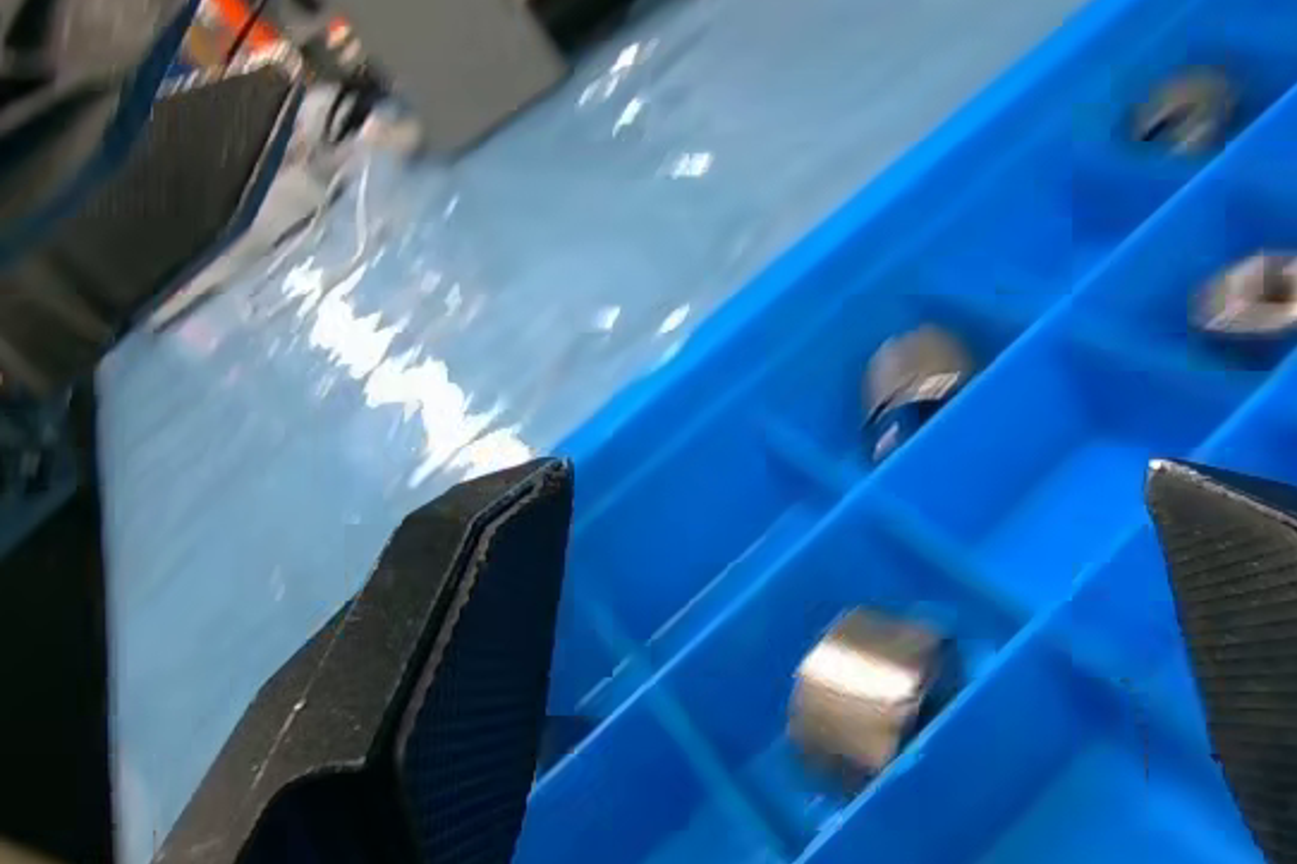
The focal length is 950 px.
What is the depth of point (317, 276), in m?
0.61
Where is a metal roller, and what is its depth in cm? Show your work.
Position in the image: (874, 678)
Edge pixels: (805, 758), (921, 624)
Size in the image = sqrt((921 - 805)^2 + (758 - 624)^2) = 177 px
True size: about 3.1 cm
Depth = focal length * true size / size in the image = 950 * 3.1 / 177 = 16.6 cm
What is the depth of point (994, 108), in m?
0.22
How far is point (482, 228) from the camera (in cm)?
53.1
